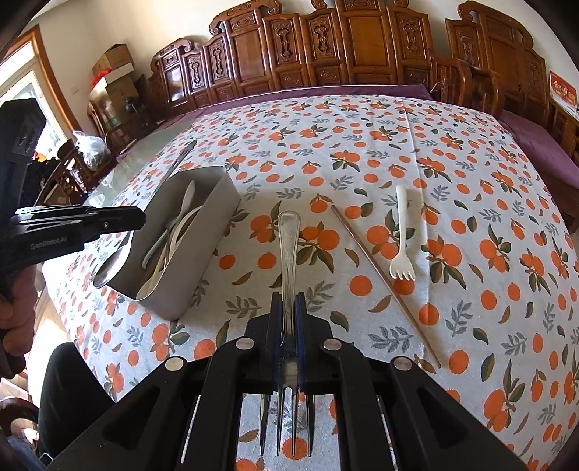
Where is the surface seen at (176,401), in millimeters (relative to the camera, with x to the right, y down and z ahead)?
(-35, 51, 49)

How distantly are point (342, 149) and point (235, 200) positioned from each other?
19.5 cm

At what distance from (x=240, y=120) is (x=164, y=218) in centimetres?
39.4

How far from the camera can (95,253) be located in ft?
1.161

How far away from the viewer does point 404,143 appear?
0.333 m

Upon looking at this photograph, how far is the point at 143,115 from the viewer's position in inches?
56.18

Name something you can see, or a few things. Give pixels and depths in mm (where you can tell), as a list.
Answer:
- white fork (401,235): 217 mm
- brown chopstick (387,282): 193 mm
- metal fork (288,246)

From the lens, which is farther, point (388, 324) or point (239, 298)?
point (239, 298)

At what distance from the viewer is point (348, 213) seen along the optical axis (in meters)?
0.259

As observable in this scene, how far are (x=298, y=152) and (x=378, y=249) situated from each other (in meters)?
0.234

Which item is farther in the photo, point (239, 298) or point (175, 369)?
point (239, 298)

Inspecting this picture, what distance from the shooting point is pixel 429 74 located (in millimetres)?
773

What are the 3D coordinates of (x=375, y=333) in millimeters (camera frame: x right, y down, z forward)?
(72, 81, 168)

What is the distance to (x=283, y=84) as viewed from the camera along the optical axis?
3.724 ft

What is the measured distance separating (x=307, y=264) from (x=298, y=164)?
186mm

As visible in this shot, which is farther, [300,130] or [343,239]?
[300,130]

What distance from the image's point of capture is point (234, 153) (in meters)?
0.431

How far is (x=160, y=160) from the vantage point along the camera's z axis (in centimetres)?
55.1
